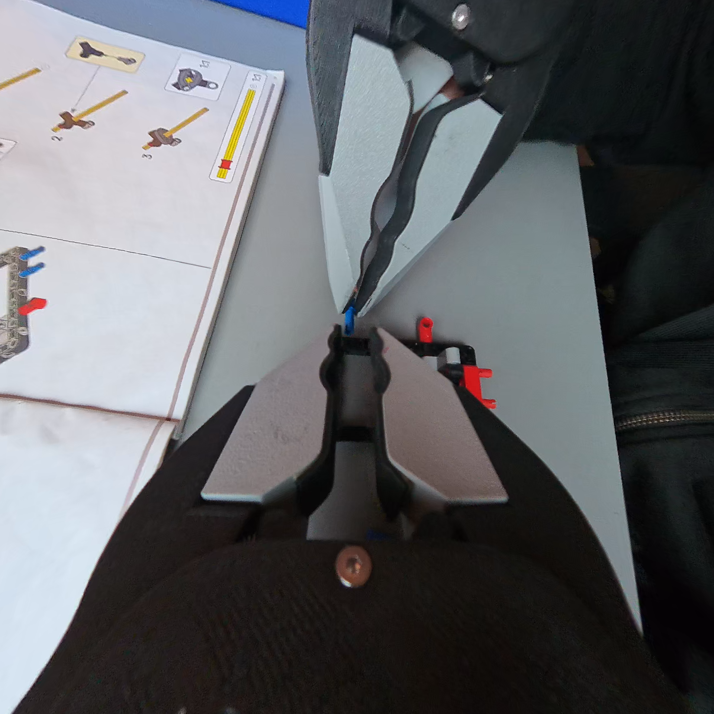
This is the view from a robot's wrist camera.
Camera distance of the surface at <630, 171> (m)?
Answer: around 0.308 m
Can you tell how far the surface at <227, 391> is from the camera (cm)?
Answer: around 15.5 cm
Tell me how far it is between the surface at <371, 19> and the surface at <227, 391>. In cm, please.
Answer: around 15.5 cm
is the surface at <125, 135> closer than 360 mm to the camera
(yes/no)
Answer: yes
